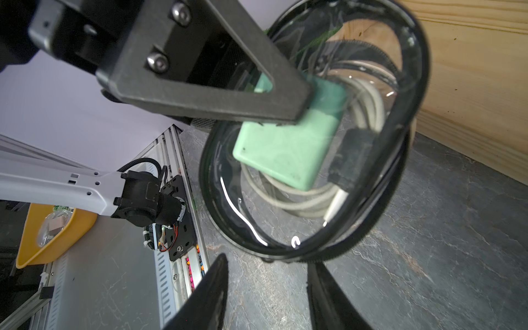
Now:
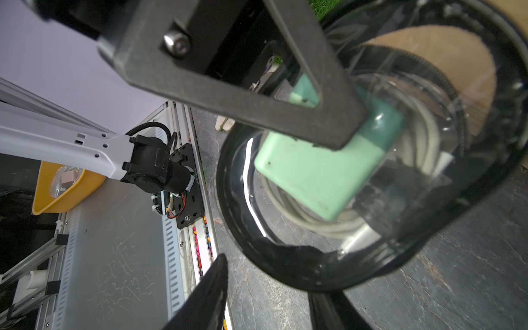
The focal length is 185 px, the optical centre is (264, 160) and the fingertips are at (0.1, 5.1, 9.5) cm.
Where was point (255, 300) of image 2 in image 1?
[252, 324]
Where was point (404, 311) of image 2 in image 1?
[394, 308]
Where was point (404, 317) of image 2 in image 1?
[395, 315]
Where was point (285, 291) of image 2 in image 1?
[280, 309]
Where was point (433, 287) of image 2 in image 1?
[416, 280]
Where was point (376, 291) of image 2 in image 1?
[366, 293]
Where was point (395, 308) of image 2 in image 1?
[385, 307]
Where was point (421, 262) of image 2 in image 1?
[402, 257]
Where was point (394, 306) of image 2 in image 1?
[384, 305]
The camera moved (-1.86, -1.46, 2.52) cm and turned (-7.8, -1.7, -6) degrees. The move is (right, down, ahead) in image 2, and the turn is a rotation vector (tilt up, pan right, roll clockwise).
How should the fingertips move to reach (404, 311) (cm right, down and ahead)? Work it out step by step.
Same point in image 1: (394, 308)
Lens distortion: small
Without the rotation = (394, 308) rotated by (7.8, 1.7, 6) degrees = (376, 284)
Shift in x = 376 - 404 = -28 px
Pixels from centre = 376 - 264 = 112 px
Depth = (focal length × move right - pixels from centre × move ahead) / shift = (185 × (-1.86) - 112 × 2.52) / (-28) = (-344.1 - 282.24) / (-28) = -626.34 / (-28) = 22.4 cm
Right of the camera ≈ 16.9 cm
Down from the camera ≈ 17.1 cm
From the fingertips = (right, down, depth) - fingertips = (16.9, 17.1, 22.4) - (0.1, 5.1, 9.5) = (16.8, 12.0, 12.9) cm
Is that point where the fingertips would close? no
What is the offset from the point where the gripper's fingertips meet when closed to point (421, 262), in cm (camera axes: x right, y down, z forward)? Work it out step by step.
Same point in image 1: (402, 257)
Lens distortion: small
Without the rotation = (402, 257) rotated by (7.8, 1.7, 6) degrees = (392, 242)
Shift in x = 392 - 421 = -29 px
Pixels from centre = 392 - 264 = 128 px
Depth = (focal length × move right - pixels from centre × move ahead) / shift = (185 × (-1.86) - 128 × 2.52) / (-29) = (-344.1 - 322.56) / (-29) = -666.66 / (-29) = 23.0 cm
Right of the camera ≈ 19.5 cm
Down from the camera ≈ 11.9 cm
From the fingertips = (right, down, depth) - fingertips = (19.5, 11.9, 23.0) - (0.1, 5.1, 9.5) = (19.4, 6.8, 13.5) cm
Is that point where the fingertips would close? no
